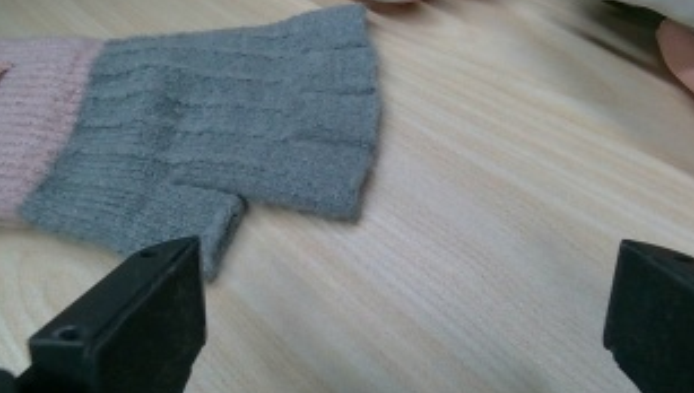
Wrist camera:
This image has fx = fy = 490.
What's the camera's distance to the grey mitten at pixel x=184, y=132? Roughly 0.166 m from the viewpoint.
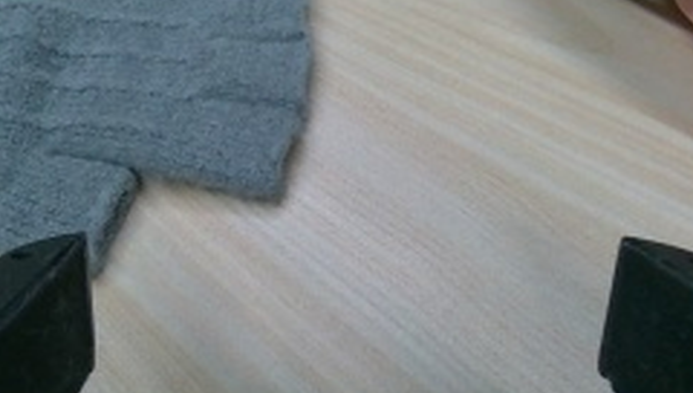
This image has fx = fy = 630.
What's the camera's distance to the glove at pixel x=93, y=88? Roughly 0.159 m from the viewpoint.
